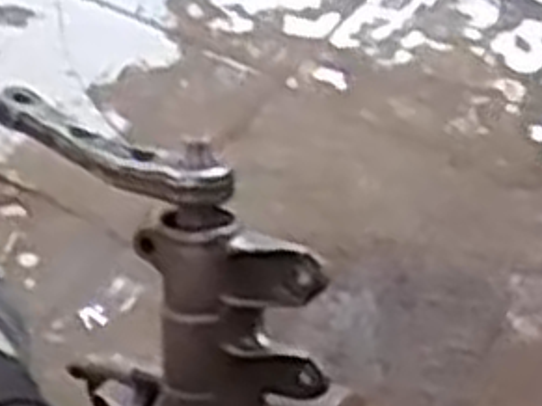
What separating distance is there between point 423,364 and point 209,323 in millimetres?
275

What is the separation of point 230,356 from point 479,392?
0.860 feet

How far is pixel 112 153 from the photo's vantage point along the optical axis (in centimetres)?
86.3

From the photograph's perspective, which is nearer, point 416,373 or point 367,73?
point 416,373

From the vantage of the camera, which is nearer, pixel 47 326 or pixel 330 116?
pixel 47 326

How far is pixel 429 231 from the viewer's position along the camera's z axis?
1.159m

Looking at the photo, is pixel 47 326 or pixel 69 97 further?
pixel 69 97

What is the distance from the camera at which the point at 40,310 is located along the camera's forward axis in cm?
113.4

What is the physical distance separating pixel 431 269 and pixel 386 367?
11.0 cm

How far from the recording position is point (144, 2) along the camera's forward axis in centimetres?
134.9

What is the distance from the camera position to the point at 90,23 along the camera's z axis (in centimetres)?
133.2

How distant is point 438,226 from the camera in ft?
3.818

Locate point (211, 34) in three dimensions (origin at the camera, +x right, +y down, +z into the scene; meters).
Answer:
(-0.058, -0.165, 1.327)

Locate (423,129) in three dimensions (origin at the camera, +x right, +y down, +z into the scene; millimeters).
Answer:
(140, -67, 1244)

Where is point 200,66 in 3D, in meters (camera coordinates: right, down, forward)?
(-0.068, -0.132, 1.306)

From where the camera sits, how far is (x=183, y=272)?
2.805 ft

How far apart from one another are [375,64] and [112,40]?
0.256 m

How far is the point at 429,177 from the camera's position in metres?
1.205

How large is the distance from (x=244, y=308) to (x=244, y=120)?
1.391ft

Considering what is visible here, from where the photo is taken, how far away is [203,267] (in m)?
0.854

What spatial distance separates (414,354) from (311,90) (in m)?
0.316
